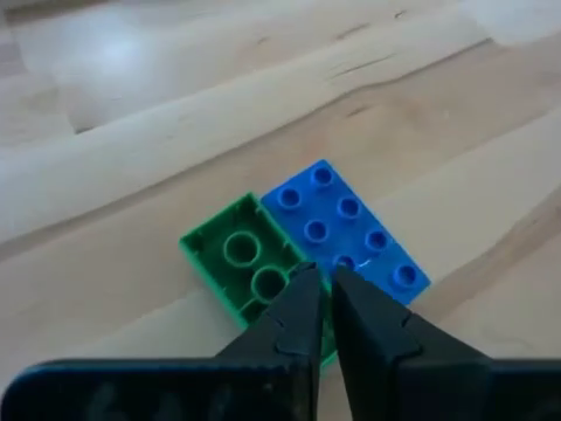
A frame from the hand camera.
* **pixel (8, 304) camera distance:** 0.14 meters.
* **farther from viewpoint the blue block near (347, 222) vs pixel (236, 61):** Pixel (236, 61).
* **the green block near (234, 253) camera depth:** 0.13 meters.
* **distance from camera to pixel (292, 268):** 0.13 meters.
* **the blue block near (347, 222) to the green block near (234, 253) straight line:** 0.04 meters.
